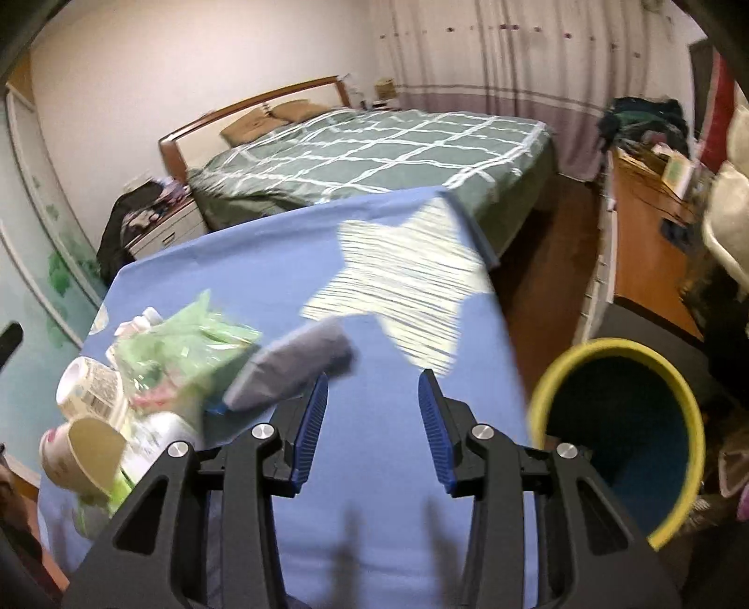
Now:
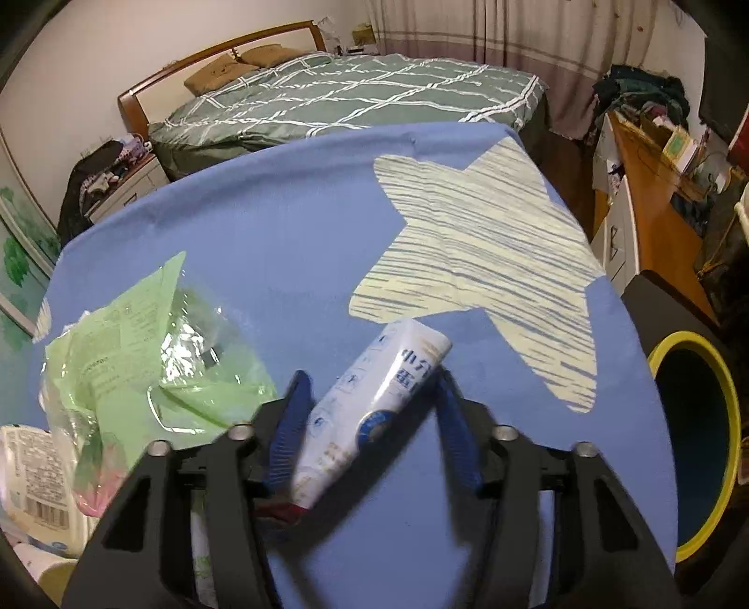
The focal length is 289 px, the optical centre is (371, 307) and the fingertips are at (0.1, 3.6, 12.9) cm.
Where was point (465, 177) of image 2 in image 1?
[396, 232]
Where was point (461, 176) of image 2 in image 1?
[394, 232]
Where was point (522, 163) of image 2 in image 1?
[443, 216]
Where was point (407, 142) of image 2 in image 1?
[365, 209]
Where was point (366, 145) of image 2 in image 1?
[337, 213]
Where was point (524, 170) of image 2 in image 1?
[443, 222]
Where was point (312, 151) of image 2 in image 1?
[301, 218]
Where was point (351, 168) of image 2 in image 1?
[325, 230]
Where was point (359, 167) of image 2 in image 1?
[330, 229]
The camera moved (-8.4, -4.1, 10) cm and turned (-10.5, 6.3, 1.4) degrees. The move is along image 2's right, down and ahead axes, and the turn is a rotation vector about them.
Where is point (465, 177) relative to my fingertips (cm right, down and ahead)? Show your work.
Same point in image 1: (396, 232)
Lens distortion: too large to triangulate
Depth by eye ≈ 20.5 cm
Right of the camera ≈ 7.4 cm
Down from the camera ≈ -10.3 cm
From the fingertips = (right, down, depth) − fingertips = (7.4, -10.3, 20.5) − (0.1, 3.6, 12.9) = (7.3, -13.9, 7.6) cm
Would the fingertips close on that exact spot? no
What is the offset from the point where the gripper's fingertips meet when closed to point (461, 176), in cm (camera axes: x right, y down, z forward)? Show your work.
Same point in image 1: (394, 232)
Lens distortion: too large to triangulate
Depth by eye ≈ 20.6 cm
Right of the camera ≈ 7.2 cm
Down from the camera ≈ -10.5 cm
From the fingertips = (right, down, depth) − fingertips = (7.2, -10.5, 20.6) − (0.1, 3.6, 12.9) = (7.1, -14.1, 7.7) cm
Would the fingertips close on that exact spot? no
